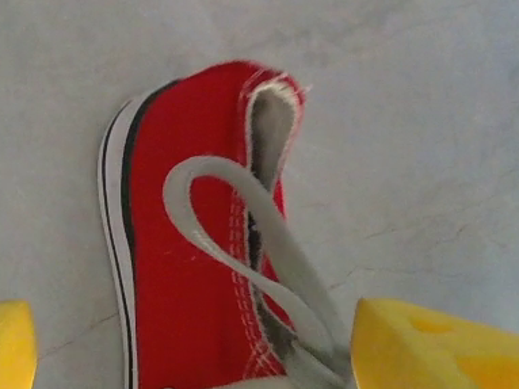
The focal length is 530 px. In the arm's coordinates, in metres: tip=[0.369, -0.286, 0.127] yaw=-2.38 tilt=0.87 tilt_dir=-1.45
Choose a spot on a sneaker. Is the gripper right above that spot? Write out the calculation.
Sneaker: at (237, 362)
Where the gripper would land: (11, 285)
Gap right in the image ~ 0.049 m
Gap up in the image ~ -0.021 m
Image right, in the arm's axes = (cos(yaw), sin(yaw)) = (cos(-2.38), sin(-2.38)) = (-0.724, -0.690)
Image up, in the arm's axes = (-sin(yaw), cos(yaw)) = (0.690, -0.724)
Move = gap right * image right + gap up * image up = 0.049 * (-0.724, -0.690) + (-0.021) * (0.690, -0.724) = (-0.050, -0.019) m
Target = tip + move = (0.369, -0.286) + (-0.050, -0.019) = (0.319, -0.305) m
Length of the move = sqrt((-0.050)**2 + (-0.019)**2) = 0.053 m
Lined up (within 0.02 m)? 0.053 >= 0.02, so no
